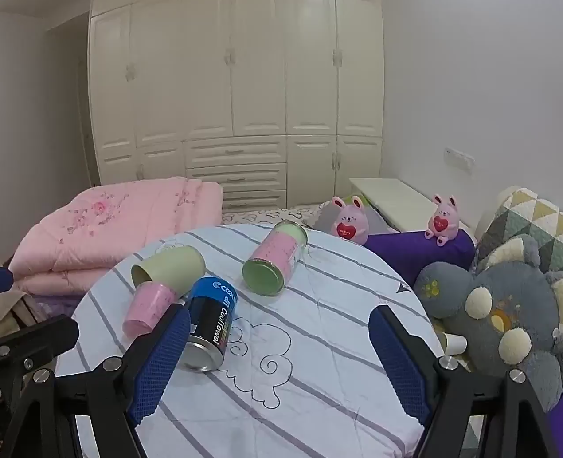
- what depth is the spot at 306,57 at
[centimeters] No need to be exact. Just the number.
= 174
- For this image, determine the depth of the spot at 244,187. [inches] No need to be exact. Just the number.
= 84
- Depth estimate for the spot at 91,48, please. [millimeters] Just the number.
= 1450
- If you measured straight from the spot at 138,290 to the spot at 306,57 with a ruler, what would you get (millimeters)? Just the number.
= 2000
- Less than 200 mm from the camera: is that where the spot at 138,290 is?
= no
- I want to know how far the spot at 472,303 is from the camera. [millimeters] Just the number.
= 613
